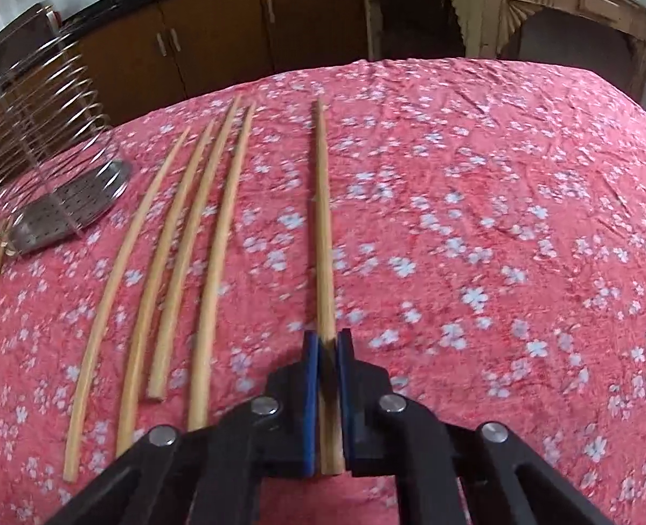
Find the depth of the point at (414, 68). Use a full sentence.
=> The point at (414, 68) lies at roughly 0.286 m from the camera.
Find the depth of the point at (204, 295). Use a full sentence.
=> The point at (204, 295) lies at roughly 0.140 m from the camera.
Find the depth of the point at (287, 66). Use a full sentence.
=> The point at (287, 66) lies at roughly 1.147 m from the camera.
